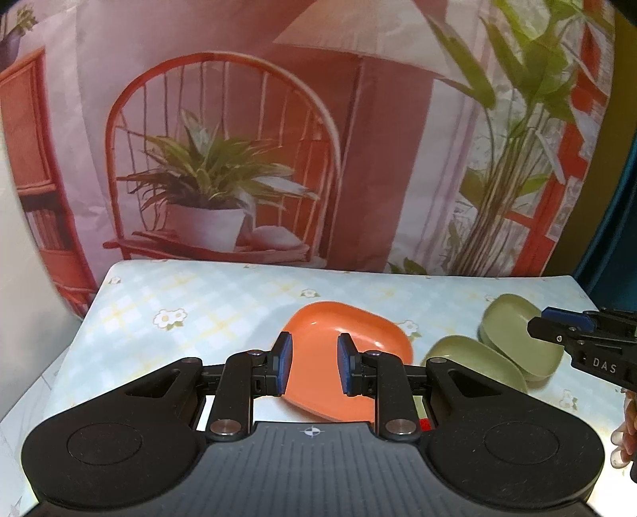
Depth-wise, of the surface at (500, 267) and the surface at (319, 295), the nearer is the surface at (319, 295).
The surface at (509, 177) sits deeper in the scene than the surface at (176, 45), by 0.117 m.
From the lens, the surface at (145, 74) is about 0.322 m away.
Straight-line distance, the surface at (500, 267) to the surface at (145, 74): 0.734 m.
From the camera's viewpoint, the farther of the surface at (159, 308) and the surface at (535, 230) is the surface at (535, 230).
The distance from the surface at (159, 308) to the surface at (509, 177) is 0.592 m.
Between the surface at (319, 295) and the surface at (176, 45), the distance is 0.426 m.
